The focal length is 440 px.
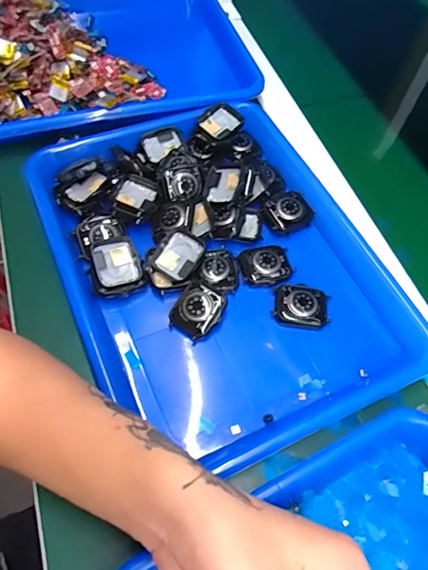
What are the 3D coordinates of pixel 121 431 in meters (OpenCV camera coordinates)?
(-0.051, 0.082, 0.249)

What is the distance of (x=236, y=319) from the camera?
0.367 meters

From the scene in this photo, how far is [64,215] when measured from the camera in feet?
1.314

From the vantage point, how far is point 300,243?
40.6 centimetres

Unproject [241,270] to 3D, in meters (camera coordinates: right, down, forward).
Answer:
(0.024, -0.013, 0.386)

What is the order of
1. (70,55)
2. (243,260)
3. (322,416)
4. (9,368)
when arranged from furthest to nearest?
(70,55)
(243,260)
(322,416)
(9,368)

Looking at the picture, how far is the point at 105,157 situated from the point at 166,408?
0.809 ft

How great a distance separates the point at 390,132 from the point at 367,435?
0.824 meters

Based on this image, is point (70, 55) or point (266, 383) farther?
point (70, 55)

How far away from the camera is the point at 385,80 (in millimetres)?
859

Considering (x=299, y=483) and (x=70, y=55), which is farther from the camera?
(x=70, y=55)

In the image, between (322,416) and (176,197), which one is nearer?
(322,416)

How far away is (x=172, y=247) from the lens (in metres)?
0.386

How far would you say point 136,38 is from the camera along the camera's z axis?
57.3cm

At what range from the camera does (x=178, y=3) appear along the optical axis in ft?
1.919

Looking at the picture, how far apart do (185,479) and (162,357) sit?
0.139 metres

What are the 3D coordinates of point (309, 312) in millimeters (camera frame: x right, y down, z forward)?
(79, 22, 365)

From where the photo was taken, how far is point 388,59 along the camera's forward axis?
818 millimetres

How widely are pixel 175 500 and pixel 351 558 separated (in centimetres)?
8.6

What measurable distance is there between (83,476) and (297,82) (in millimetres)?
806

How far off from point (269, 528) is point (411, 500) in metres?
0.153

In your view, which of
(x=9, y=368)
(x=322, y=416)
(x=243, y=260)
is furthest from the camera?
(x=243, y=260)

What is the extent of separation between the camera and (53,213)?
40.1cm
